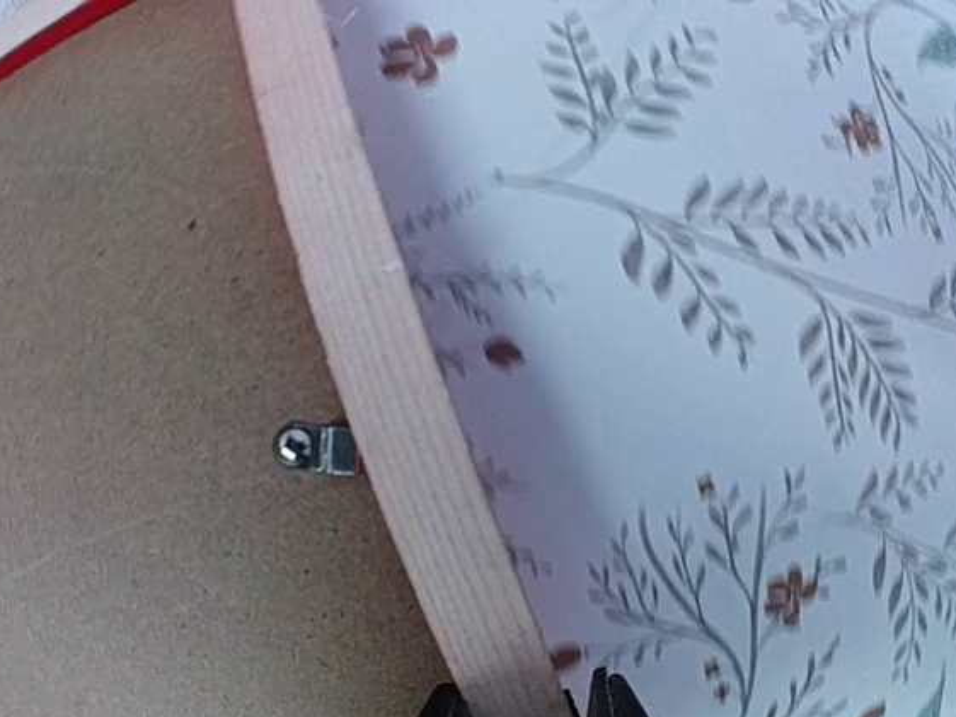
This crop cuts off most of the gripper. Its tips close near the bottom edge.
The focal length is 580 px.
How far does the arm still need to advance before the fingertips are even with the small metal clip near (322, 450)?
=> 2.0cm
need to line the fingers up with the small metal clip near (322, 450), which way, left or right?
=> left
